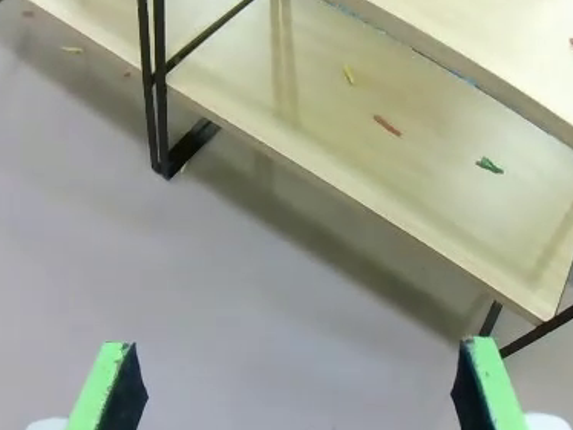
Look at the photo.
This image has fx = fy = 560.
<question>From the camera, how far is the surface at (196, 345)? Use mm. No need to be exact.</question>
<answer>533 mm</answer>
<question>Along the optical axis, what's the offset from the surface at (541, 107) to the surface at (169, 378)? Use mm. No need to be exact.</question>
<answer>229 mm</answer>
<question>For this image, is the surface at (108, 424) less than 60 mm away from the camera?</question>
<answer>no</answer>
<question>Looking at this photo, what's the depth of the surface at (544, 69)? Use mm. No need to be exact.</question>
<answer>297 mm</answer>
